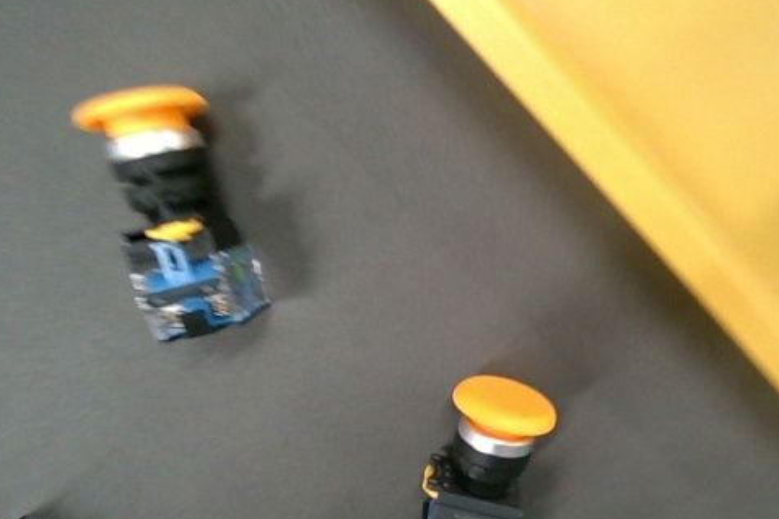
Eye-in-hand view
**Question:** How far does the yellow-capped button at <504, 407> extend at its longest?
A) 6.9 cm
B) 3.8 cm
C) 2.1 cm
D) 12.6 cm
**Answer:** B

